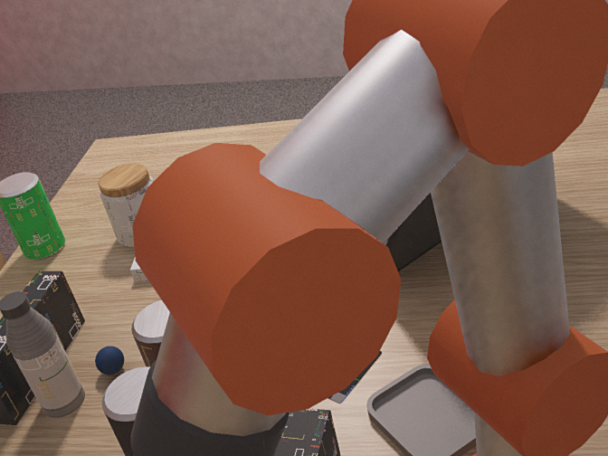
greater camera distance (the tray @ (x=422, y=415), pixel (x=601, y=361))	The tray @ (x=422, y=415)
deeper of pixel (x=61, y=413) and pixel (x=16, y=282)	Pixel (x=16, y=282)
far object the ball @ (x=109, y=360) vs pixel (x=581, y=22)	The ball @ (x=109, y=360)
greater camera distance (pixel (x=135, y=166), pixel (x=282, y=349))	Pixel (x=135, y=166)
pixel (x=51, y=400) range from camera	81.9 centimeters
